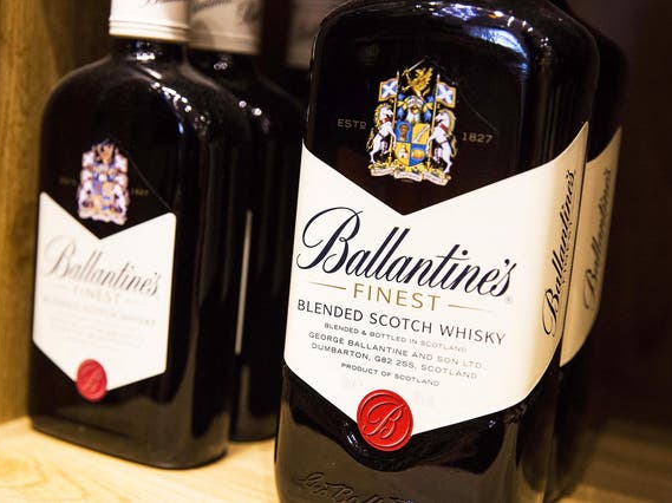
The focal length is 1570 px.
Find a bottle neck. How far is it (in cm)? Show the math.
Pixel: (148, 51)
Opposite edges: (112, 49), (183, 53)
Size in the image = √((183 − 112)² + (53 − 49)²) = 71 px
Real size ≈ 2.8 cm
Distance from the camera = focal length × real size / size in the image = 1570 × 2.8 / 71 = 61.9 cm
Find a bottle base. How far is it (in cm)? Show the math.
Pixel: (123, 444)
Opposite edges: (33, 425), (222, 456)
Size in the image = √((222 − 33)² + (456 − 425)²) = 192 px
Real size ≈ 7.5 cm
Distance from the camera = focal length × real size / size in the image = 1570 × 7.5 / 192 = 61.3 cm
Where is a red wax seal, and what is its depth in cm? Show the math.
Pixel: (385, 420)
Opposite edges: (371, 392), (398, 449)
Size in the image = √((398 − 371)² + (449 − 392)²) = 63 px
Real size ≈ 2.2 cm
Distance from the camera = focal length × real size / size in the image = 1570 × 2.2 / 63 = 54.8 cm
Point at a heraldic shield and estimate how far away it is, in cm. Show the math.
Pixel: (413, 126)
Opposite edges: (410, 180), (421, 63)
Size in the image = √((421 − 410)² + (180 − 63)²) = 118 px
Real size ≈ 4.0 cm
Distance from the camera = focal length × real size / size in the image = 1570 × 4.0 / 118 = 53.2 cm
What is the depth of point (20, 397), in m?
0.646
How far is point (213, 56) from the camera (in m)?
0.658
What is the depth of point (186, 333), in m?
0.601
